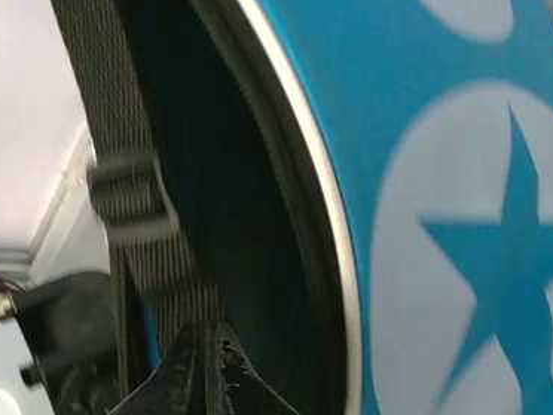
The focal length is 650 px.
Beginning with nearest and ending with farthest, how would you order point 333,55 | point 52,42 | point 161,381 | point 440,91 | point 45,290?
point 161,381, point 333,55, point 440,91, point 45,290, point 52,42

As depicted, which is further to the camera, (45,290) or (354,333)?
(45,290)

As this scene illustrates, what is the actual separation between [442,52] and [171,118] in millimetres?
64

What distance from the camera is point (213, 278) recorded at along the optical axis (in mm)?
143

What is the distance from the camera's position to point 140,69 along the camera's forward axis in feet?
0.470

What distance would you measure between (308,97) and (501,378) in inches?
3.58

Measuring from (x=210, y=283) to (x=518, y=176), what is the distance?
8.1cm

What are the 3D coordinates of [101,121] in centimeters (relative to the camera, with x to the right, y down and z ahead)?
(-3.9, -1.9, 14.2)

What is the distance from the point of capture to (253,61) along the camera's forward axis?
0.120 metres

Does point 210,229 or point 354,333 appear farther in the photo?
point 210,229

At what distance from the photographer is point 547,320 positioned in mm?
176

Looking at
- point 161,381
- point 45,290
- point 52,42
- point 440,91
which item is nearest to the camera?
point 161,381

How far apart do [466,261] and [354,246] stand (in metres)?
0.038

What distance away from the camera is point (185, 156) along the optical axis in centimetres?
15.6

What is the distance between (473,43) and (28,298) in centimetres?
27.3

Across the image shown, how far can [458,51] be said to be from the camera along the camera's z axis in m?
0.159

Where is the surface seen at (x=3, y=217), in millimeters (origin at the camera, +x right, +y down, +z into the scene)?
(-298, 11, 675)

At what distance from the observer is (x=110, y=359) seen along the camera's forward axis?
32.4cm

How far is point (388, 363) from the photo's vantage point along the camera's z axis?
136 millimetres

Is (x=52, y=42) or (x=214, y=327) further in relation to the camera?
(x=52, y=42)

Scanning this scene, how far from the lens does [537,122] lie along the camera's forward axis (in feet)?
0.584

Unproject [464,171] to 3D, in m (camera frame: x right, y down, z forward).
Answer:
(0.042, -0.008, 0.152)

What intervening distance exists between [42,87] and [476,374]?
0.526 metres
